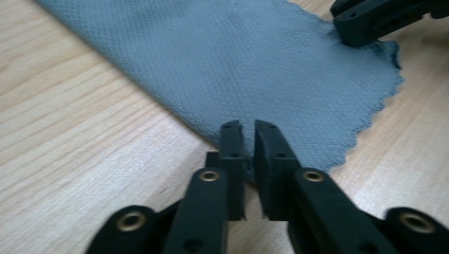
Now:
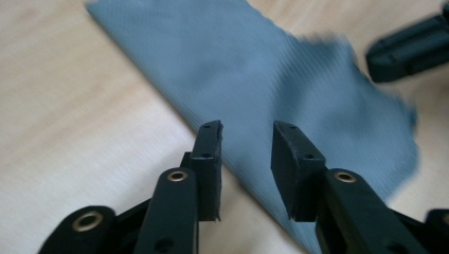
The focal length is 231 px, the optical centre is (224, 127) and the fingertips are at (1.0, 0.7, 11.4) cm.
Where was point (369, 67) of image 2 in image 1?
[334, 19]
